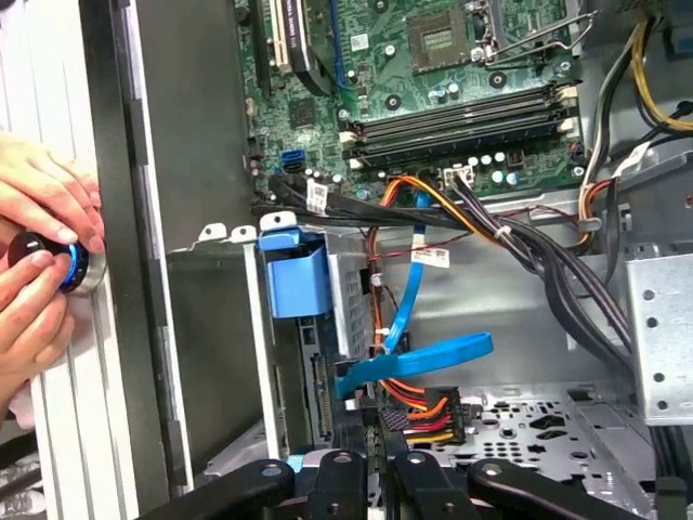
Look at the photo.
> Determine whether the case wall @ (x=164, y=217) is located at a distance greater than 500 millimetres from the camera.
no
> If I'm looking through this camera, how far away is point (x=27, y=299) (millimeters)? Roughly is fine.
Relative to the camera, point (x=27, y=299) sits at a depth of 351 millimetres.
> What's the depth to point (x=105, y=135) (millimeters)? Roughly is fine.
The camera sees point (x=105, y=135) at a depth of 199 millimetres.
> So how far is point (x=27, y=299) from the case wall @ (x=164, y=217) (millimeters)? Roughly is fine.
Measured in 3D, the distance from point (x=27, y=299) to the case wall @ (x=164, y=217) is 224 millimetres.
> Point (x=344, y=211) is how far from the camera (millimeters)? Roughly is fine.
The z-distance from the camera to point (x=344, y=211) is 265 millimetres.
